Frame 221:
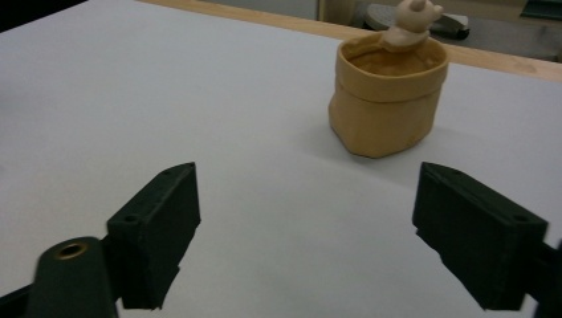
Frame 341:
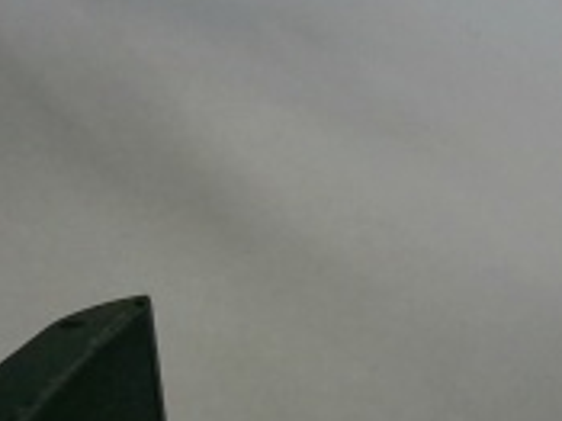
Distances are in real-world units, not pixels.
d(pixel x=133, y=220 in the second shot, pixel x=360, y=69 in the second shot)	10.8 centimetres
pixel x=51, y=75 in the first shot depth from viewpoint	34.8 centimetres
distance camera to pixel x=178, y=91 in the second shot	23.1 centimetres
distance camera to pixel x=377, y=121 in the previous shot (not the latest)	20.1 centimetres
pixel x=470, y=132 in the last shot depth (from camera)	24.2 centimetres
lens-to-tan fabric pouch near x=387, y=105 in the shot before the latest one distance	18.9 centimetres
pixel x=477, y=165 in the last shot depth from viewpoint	22.9 centimetres
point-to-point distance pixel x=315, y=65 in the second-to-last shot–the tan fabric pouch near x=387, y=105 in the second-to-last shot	16.9 centimetres
